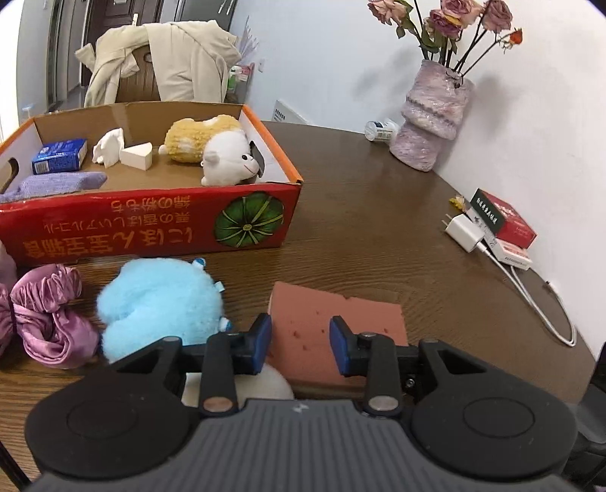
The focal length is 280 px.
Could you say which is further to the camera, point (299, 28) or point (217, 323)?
point (299, 28)

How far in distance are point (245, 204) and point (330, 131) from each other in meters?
0.45

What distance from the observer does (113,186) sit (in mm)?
263

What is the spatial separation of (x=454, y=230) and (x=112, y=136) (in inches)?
19.07

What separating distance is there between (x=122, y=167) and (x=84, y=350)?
0.25m

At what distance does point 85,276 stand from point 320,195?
0.933ft

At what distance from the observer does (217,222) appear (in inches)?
8.30

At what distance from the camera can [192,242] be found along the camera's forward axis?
218 millimetres

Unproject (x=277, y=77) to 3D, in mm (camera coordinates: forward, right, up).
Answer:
(1293, -133, 928)

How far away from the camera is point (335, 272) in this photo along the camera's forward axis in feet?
0.86

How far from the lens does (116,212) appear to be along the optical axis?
166 millimetres

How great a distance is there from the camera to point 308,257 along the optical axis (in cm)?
26.8

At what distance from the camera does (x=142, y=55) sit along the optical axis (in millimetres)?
655

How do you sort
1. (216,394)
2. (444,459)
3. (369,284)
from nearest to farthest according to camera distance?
1. (444,459)
2. (216,394)
3. (369,284)

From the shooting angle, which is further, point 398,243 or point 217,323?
point 398,243

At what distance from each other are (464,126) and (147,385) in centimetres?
69.1

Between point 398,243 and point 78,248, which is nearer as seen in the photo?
point 78,248

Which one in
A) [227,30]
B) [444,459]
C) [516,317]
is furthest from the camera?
[227,30]

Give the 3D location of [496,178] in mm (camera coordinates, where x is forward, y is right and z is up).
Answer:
(476, 406, 156)

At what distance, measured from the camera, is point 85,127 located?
0.891 ft

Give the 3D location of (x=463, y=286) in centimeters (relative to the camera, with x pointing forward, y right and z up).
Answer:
(30.5, 19.7, -4.1)

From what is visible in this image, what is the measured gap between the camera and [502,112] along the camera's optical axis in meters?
0.43

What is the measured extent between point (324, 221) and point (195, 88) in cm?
78.4
